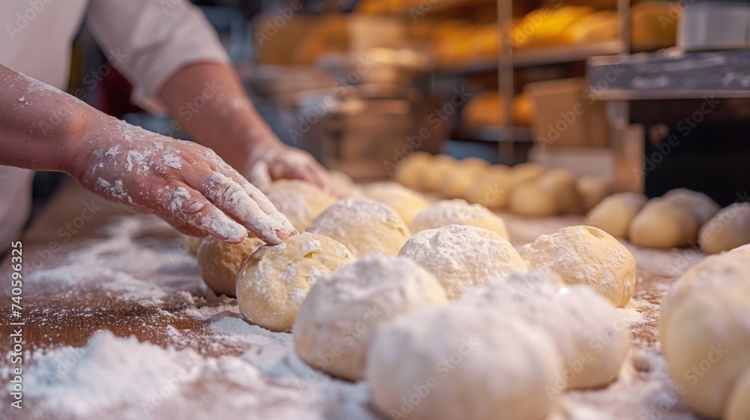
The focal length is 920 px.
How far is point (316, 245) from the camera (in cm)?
63.8
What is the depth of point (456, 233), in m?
0.63
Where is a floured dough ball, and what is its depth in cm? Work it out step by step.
Position in the image: (562, 322)
Edges: (492, 280), (622, 361)
Size in pixels = sqrt((622 - 492)^2 + (361 - 280)^2) = 153 px
Physical size ≈ 9.0 cm
Depth = focal length * physical size / size in pixels = 920 * 9.0 / 153 = 54.1 cm
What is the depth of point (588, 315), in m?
0.54
